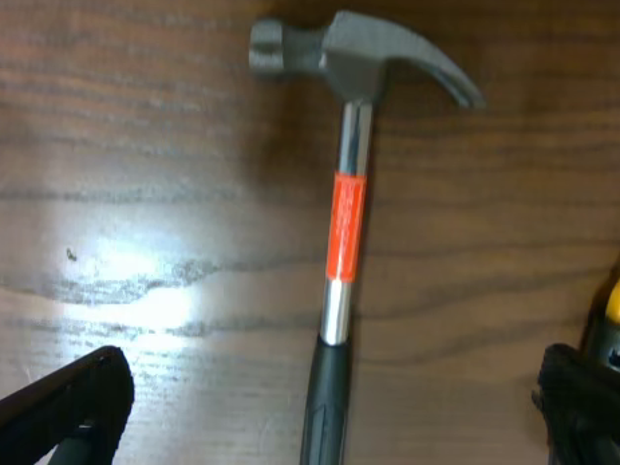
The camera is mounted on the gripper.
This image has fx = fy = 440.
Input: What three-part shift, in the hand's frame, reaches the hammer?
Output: 0 centimeters right, 6 centimeters up, 5 centimeters forward
